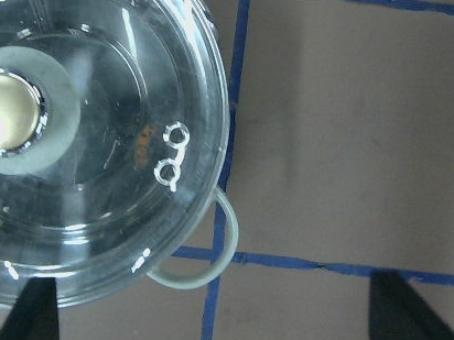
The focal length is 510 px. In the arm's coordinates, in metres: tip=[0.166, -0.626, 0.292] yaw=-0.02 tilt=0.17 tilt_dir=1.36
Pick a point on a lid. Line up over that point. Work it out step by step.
Lid: pixel (127, 57)
Spot straight below the gripper: (185, 212)
Offset right in the image ≈ -0.038 m
Offset up in the image ≈ 0.105 m
Image right, in the arm's axes = (cos(yaw), sin(yaw)) = (cos(-0.02), sin(-0.02)) = (1.000, -0.020)
Image up, in the arm's axes = (-sin(yaw), cos(yaw)) = (0.020, 1.000)
Move = offset right * image right + offset up * image up = -0.038 * (1.000, -0.020) + 0.105 * (0.020, 1.000) = (-0.036, 0.106) m
New position = tip + move = (0.166, -0.626) + (-0.036, 0.106) = (0.130, -0.520) m
Length of the move = sqrt((-0.036)^2 + 0.106^2) = 0.112 m
Lined up before moving (within 0.02 m)? 0.112 >= 0.02, so no
